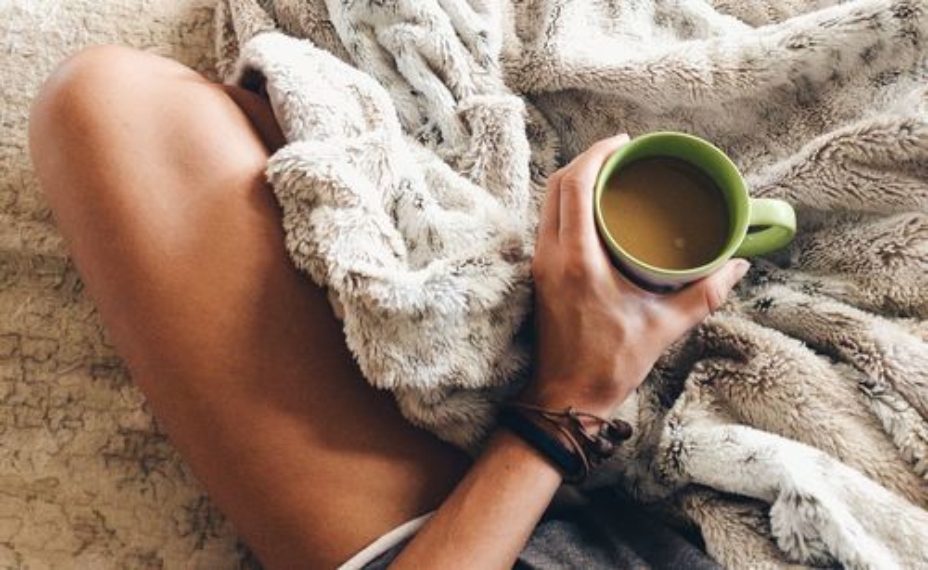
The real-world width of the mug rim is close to 80 mm.
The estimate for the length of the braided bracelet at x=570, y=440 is 63 mm.
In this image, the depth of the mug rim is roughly 680 mm.
